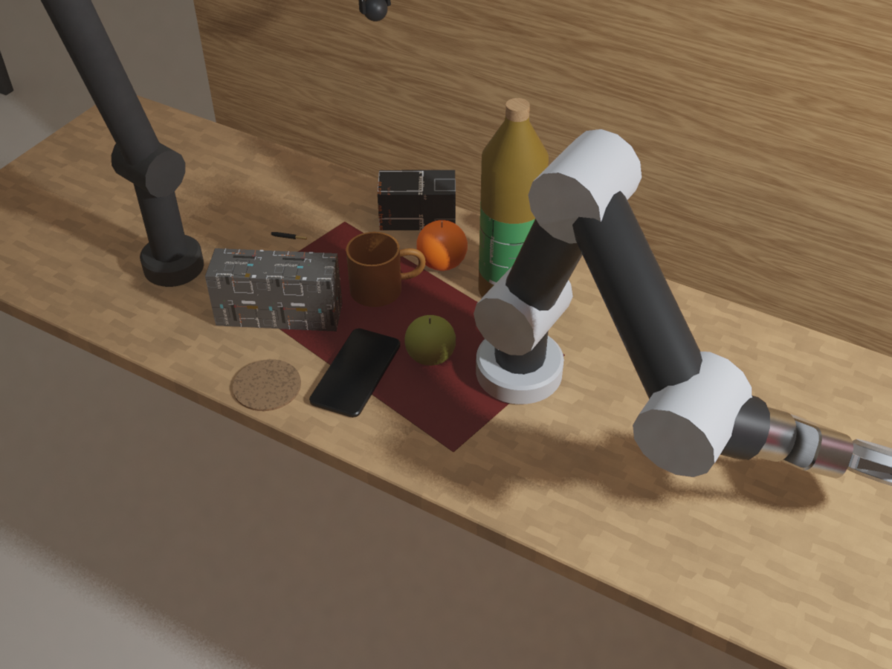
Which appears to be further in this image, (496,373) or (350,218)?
(350,218)

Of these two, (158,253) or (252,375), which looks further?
(158,253)

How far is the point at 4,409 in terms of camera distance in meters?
2.318

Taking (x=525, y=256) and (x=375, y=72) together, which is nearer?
(x=525, y=256)

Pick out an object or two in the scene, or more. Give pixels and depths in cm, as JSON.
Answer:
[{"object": "box", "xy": [415, 198], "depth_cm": 157.6}, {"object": "coaster", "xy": [267, 385], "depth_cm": 138.3}]

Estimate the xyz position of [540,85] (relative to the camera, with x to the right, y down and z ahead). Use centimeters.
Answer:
(15.9, -41.6, 173.8)

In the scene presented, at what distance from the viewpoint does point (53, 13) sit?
119.6 centimetres

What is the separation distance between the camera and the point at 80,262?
5.143 ft

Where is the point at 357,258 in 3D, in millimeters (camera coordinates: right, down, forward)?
(-128, -111, 1511)

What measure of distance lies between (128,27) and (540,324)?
277.0 cm

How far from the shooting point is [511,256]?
142.4 centimetres

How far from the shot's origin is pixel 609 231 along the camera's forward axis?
1.084 metres

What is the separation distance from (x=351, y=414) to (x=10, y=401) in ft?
4.309

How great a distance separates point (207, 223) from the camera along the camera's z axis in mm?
1634

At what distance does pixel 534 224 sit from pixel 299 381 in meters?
0.404

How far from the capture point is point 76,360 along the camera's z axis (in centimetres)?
242.5

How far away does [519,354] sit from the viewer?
4.257 ft

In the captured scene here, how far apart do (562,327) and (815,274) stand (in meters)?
0.505
